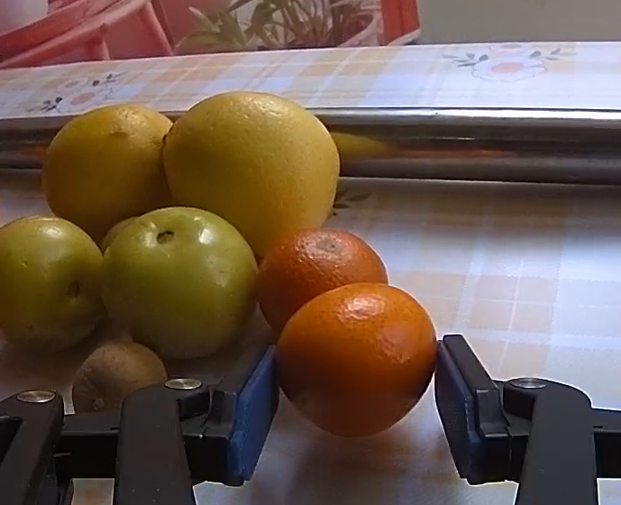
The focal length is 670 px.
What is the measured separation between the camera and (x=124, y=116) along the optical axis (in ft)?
0.800

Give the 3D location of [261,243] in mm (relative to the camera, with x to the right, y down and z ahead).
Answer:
(-16, -3, 216)

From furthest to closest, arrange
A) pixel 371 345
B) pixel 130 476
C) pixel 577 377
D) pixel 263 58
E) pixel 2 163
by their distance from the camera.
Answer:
pixel 263 58
pixel 2 163
pixel 577 377
pixel 371 345
pixel 130 476

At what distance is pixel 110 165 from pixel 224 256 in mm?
74

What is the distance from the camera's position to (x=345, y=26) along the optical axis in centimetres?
107.1

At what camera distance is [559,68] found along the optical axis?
0.325 metres

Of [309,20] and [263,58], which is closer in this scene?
[263,58]

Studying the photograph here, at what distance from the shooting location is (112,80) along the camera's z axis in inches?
17.28

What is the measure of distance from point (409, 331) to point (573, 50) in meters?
0.277

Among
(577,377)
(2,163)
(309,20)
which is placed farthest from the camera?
(309,20)

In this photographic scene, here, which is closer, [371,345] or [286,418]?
[371,345]

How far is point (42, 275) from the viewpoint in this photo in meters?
0.202

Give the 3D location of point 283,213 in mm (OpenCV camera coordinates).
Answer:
(-9, -12, 216)

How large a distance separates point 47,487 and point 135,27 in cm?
86.3

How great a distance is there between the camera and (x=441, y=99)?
1.042 ft

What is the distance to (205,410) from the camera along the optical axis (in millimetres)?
102

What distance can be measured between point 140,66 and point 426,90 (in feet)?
0.740

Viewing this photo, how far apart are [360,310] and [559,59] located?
0.860ft

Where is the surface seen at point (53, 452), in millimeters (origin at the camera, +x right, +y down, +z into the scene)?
(-35, 28, 85)

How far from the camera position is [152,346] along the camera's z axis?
0.195 meters

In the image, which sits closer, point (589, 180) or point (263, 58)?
point (589, 180)

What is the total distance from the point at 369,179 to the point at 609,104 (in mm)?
119

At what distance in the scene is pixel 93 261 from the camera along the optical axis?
21.4 cm
